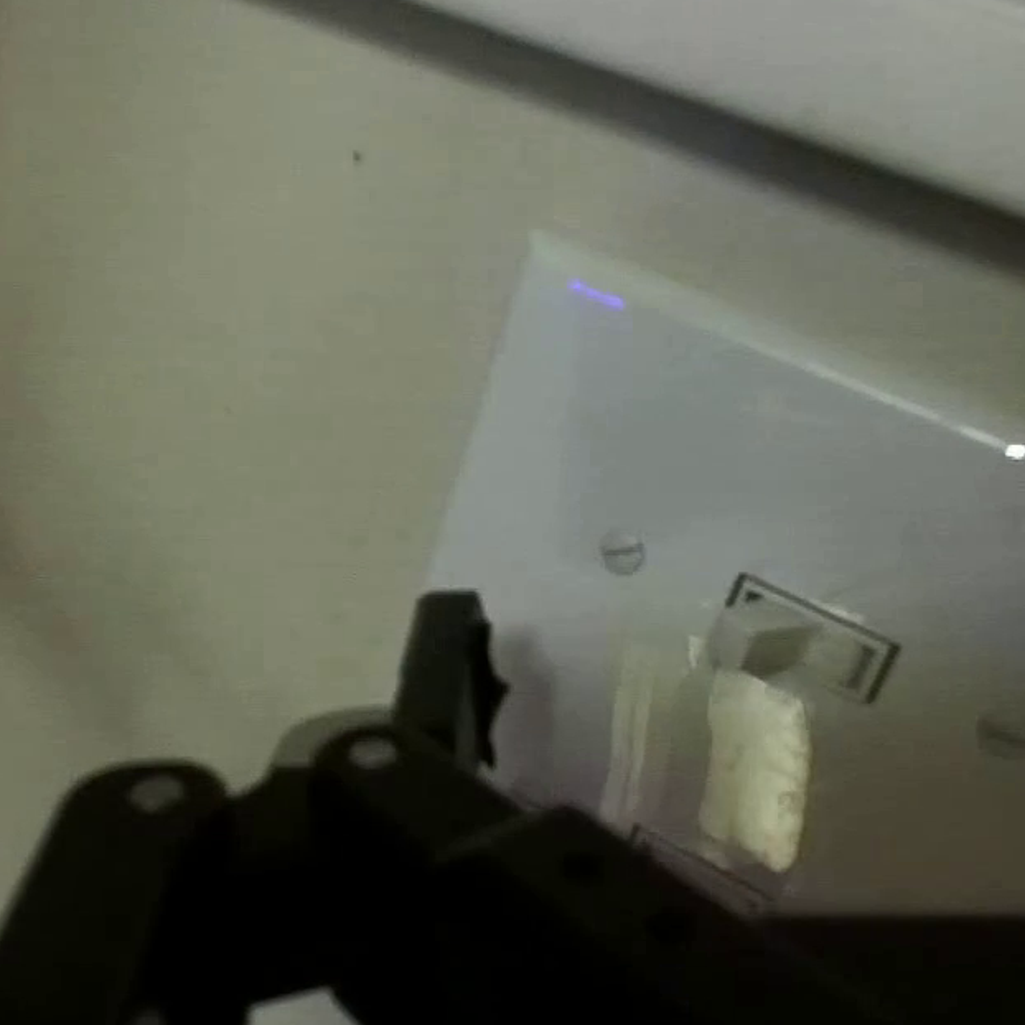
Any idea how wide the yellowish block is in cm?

1.6 cm

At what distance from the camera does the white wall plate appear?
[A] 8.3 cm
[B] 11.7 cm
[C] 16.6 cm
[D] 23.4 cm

[C] 16.6 cm

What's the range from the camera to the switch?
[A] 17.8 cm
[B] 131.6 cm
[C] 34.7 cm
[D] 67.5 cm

[A] 17.8 cm

